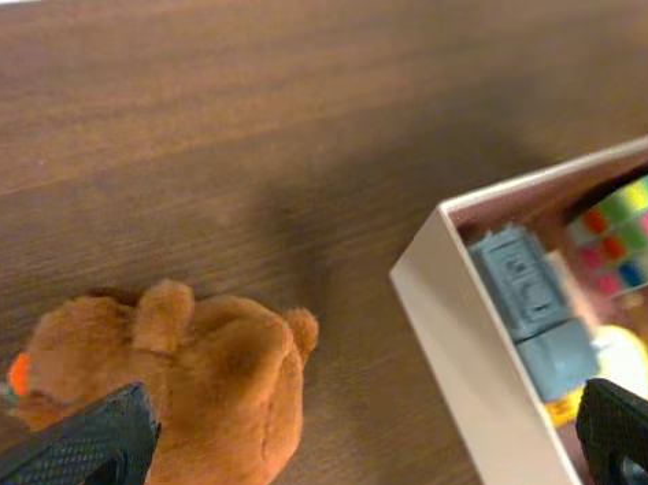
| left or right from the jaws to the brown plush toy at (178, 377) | left |
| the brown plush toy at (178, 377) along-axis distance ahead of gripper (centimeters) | 5 |
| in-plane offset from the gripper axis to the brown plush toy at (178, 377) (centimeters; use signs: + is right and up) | (-7, -4) |
